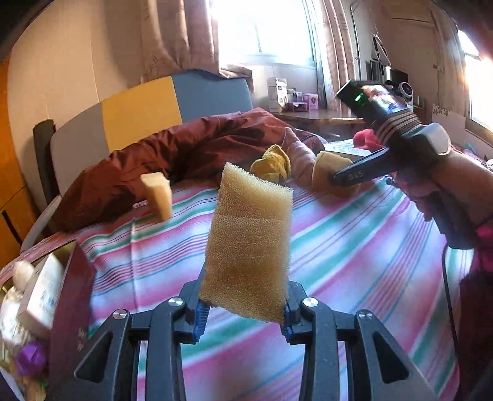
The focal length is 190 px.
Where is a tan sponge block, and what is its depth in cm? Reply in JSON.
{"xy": [247, 252], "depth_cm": 8.6}
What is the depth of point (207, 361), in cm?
10.6
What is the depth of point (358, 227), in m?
0.207
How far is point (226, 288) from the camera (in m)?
0.082
